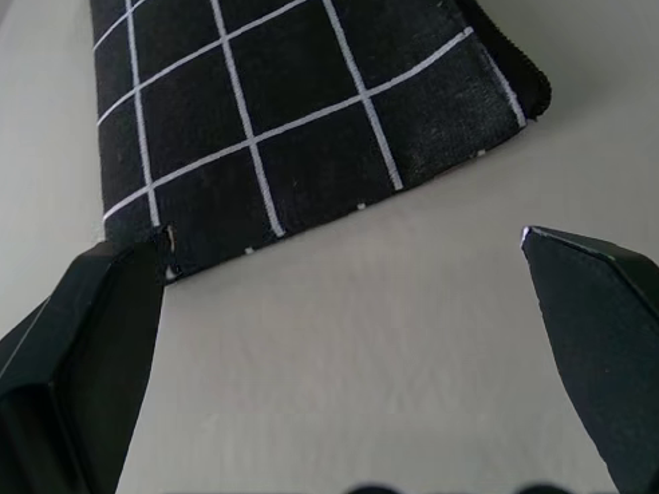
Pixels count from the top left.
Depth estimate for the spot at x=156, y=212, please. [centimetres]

15 centimetres

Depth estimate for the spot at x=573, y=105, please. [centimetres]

14 centimetres

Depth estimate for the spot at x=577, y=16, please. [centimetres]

14 centimetres

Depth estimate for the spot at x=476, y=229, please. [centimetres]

13 centimetres

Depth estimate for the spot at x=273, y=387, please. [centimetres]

14 centimetres

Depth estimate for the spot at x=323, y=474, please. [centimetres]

12 centimetres

